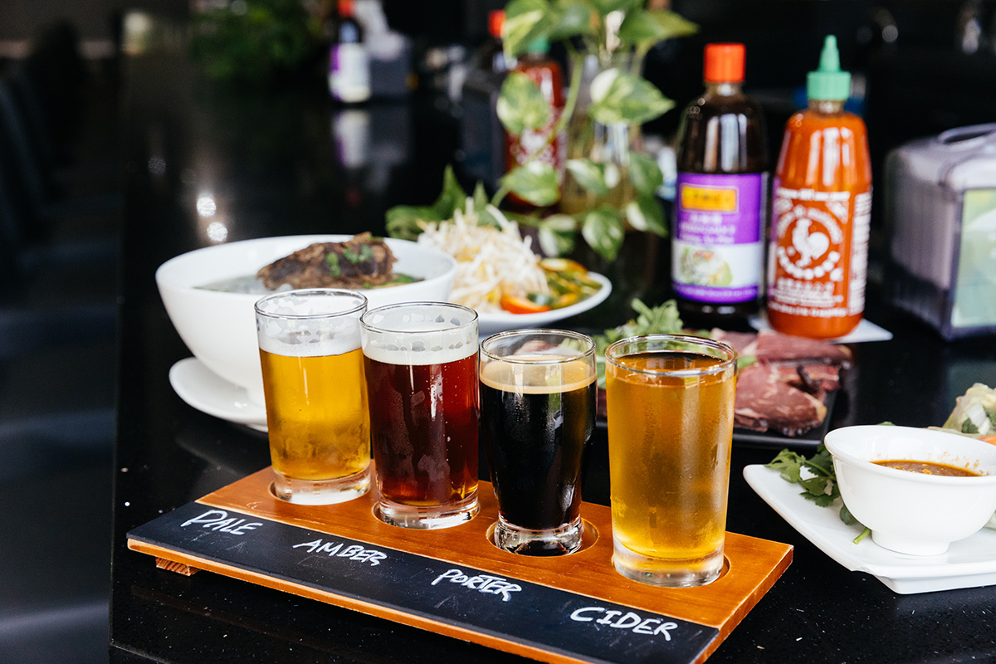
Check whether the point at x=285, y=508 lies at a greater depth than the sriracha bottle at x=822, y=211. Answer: Nope
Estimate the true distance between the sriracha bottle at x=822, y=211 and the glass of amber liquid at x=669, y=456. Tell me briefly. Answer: The distance is about 40.7 cm.
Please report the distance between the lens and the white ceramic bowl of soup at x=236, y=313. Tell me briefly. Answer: It's roughly 95.6 cm from the lens.
